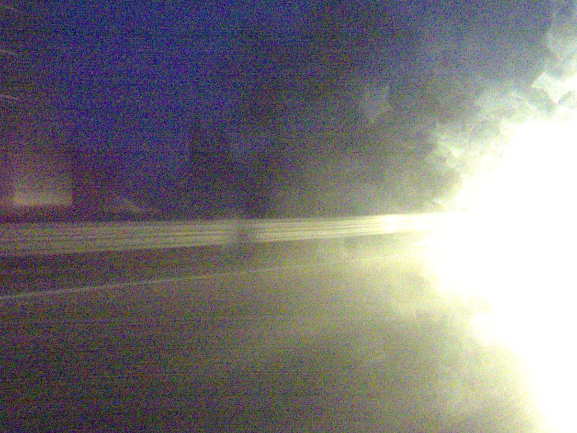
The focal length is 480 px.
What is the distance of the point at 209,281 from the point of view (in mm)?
9562

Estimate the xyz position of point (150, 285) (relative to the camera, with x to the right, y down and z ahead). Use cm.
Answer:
(-263, 126, 904)

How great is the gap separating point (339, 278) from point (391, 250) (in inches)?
271

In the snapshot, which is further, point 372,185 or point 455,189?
point 372,185

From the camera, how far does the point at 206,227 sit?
14.1 meters

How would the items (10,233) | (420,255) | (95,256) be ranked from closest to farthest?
(10,233), (95,256), (420,255)

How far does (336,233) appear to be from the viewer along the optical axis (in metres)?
17.8

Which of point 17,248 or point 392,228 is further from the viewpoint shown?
point 392,228

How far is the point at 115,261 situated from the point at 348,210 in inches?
487

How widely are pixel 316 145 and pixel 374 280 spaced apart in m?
22.5

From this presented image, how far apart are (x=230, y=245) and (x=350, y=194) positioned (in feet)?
32.4

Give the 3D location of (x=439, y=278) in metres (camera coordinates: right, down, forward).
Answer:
(3.13, 1.24, 9.94)

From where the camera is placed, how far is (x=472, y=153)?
30018 mm

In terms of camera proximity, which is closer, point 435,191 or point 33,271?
point 33,271

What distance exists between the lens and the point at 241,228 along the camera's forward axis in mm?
14893

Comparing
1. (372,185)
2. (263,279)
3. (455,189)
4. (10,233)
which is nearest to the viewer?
(263,279)

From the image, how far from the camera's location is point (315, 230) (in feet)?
55.7

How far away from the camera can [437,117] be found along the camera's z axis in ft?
101

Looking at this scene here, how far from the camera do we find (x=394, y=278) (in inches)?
395

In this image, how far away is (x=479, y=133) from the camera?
97.5 feet

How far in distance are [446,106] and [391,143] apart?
4.90 meters

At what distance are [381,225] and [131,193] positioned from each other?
115 ft

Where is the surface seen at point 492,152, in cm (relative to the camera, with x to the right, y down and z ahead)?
(1348, -409, 3152)
